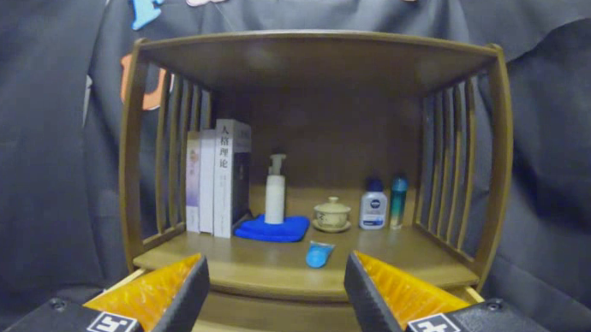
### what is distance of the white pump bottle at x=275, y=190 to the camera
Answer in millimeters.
614mm

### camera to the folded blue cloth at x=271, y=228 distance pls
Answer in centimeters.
53.6cm

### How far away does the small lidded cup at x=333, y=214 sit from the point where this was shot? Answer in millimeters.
577mm

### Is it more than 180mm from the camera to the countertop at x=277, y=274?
yes

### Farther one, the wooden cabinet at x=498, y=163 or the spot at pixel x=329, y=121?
the spot at pixel x=329, y=121

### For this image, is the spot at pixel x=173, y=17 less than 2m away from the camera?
yes

